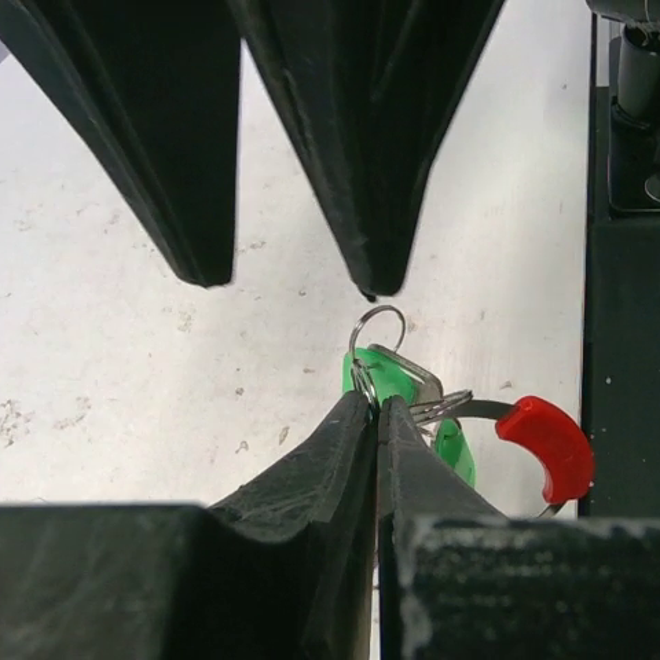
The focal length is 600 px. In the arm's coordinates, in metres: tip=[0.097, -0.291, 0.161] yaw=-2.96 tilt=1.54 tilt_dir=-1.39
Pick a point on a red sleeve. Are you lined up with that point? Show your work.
Red sleeve: at (546, 443)
Spot straight below the gripper: (453, 577)
Gap right in the image ≈ 0.043 m
Gap up in the image ≈ 0.008 m
Image right, in the arm's axes = (cos(yaw), sin(yaw)) = (cos(-2.96), sin(-2.96)) = (-0.984, -0.181)
Image up, in the arm's axes = (-sin(yaw), cos(yaw)) = (0.181, -0.984)
Move = gap right * image right + gap up * image up = 0.043 * (-0.984, -0.181) + 0.008 * (0.181, -0.984) = (-0.041, -0.016) m
Goal = tip + move = (0.097, -0.291) + (-0.041, -0.016) = (0.056, -0.307) m
Distance to move = sqrt((-0.041)^2 + (-0.016)^2) = 0.044 m
Lined up (within 0.02 m)? 0.044 >= 0.02, so no
